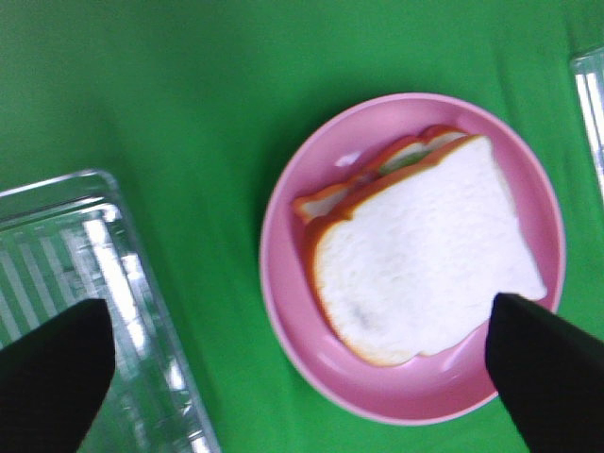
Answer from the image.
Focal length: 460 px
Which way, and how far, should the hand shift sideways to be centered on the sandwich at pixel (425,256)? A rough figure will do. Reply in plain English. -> 8 cm to the right to line up with the sandwich at pixel (425,256).
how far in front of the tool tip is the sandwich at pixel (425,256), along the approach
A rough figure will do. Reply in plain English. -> Around 15 cm forward.
